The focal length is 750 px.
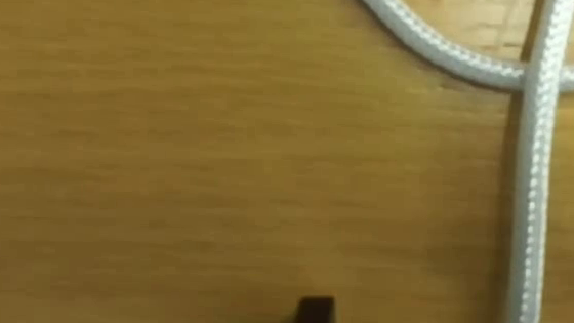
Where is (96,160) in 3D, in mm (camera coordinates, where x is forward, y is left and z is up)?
(169, 40, 0)

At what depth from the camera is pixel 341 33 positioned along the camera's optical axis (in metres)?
0.159

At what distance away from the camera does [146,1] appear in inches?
6.52

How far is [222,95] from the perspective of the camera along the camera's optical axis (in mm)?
164

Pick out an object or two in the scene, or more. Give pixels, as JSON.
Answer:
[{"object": "white rope", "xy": [534, 212]}]

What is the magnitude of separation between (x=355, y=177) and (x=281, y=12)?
1.48 inches

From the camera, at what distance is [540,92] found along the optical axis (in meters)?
0.147

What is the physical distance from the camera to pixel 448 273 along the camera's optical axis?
0.520ft

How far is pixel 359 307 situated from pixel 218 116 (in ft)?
0.167

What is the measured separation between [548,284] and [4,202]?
0.119m

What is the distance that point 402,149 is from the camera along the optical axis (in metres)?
0.159

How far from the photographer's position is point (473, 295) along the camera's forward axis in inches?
6.22

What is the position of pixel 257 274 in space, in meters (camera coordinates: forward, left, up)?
(0.165, 0.006, -0.025)

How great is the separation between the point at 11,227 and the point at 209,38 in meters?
0.060

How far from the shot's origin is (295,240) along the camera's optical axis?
0.537ft
